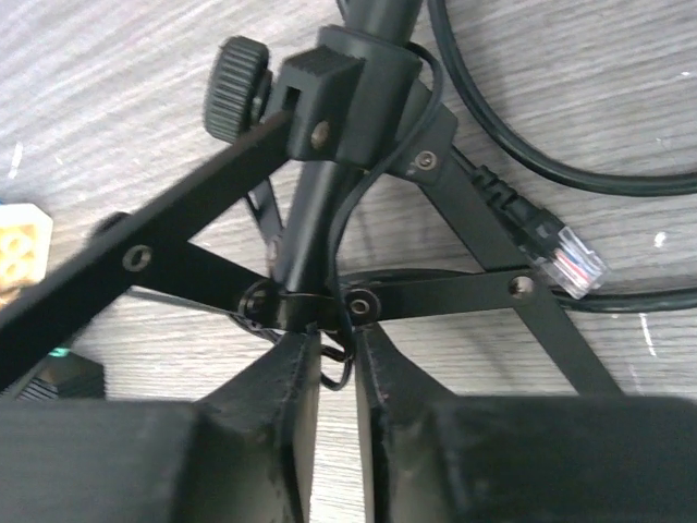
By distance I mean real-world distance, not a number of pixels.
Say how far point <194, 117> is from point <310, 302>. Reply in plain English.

The distance is about 0.112 metres.

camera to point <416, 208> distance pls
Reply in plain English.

Looks like 0.155 metres.

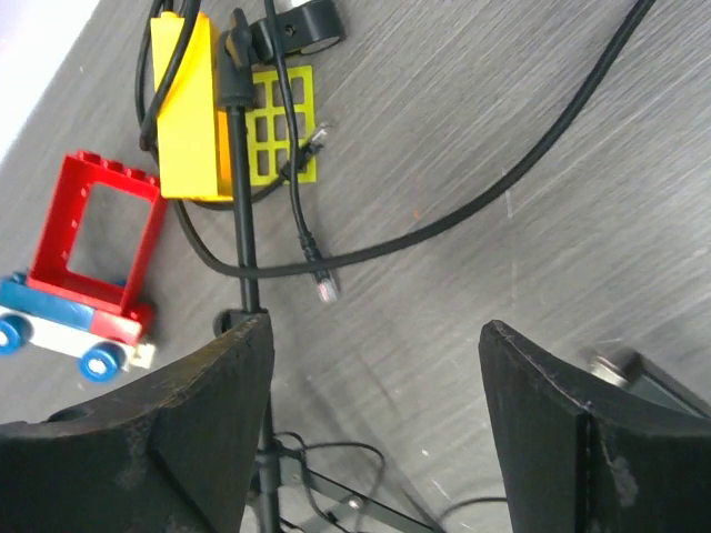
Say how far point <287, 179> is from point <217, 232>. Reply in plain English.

The distance is about 0.073 metres.

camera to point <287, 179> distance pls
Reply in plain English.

Looks like 0.319 metres.

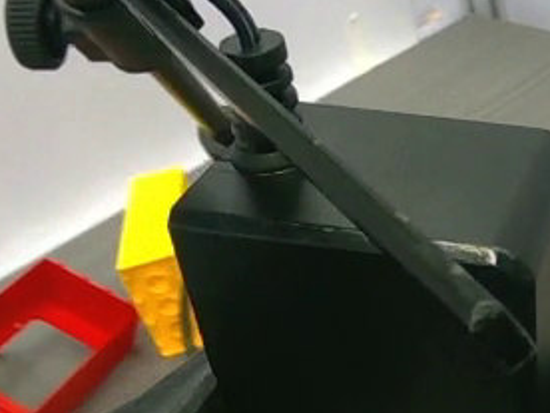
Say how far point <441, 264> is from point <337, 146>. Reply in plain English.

The distance is about 0.027 metres.

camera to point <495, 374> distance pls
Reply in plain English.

Looks like 0.102 metres.

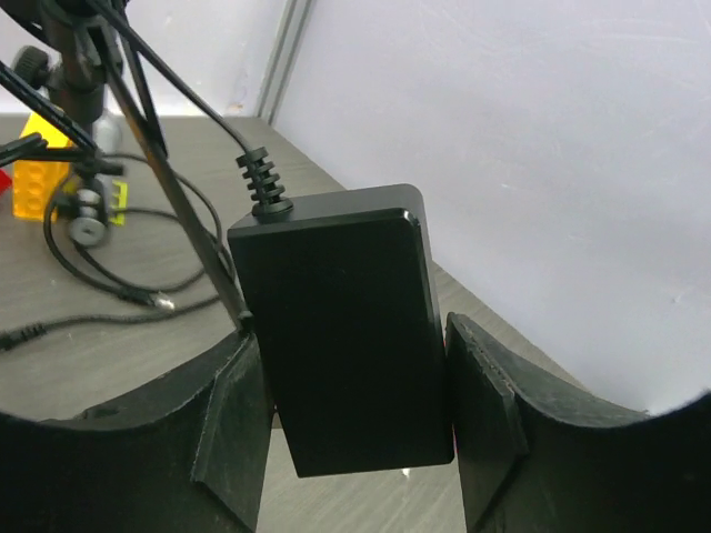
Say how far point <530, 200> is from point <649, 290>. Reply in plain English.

The distance is about 0.171 metres.

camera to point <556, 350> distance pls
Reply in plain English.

Looks like 0.607 metres.

